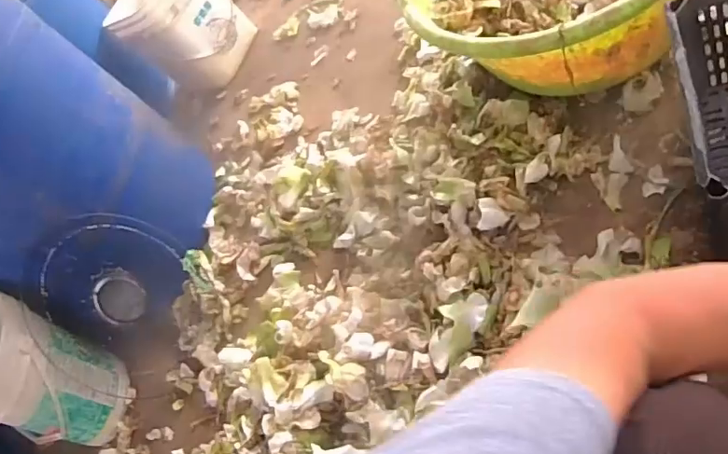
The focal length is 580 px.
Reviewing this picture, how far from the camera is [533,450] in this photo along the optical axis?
20.4 cm

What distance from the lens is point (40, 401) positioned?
1.040 meters

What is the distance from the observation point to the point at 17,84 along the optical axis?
0.948 m

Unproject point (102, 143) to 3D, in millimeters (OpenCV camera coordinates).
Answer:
(-532, -146, 1077)

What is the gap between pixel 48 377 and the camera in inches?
41.62

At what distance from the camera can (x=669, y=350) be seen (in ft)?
0.948

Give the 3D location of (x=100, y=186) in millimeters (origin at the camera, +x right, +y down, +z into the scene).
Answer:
(-536, -60, 1089)

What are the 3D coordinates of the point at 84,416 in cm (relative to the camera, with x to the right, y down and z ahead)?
(-62.1, 45.5, 114.1)

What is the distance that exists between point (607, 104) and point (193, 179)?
881 mm

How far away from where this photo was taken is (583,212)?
0.839 metres

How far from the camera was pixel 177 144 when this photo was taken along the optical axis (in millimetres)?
1322

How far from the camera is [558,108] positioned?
0.919 meters

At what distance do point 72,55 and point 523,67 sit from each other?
0.911 metres

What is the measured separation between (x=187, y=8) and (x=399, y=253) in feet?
3.067

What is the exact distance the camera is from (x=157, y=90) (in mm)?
1716
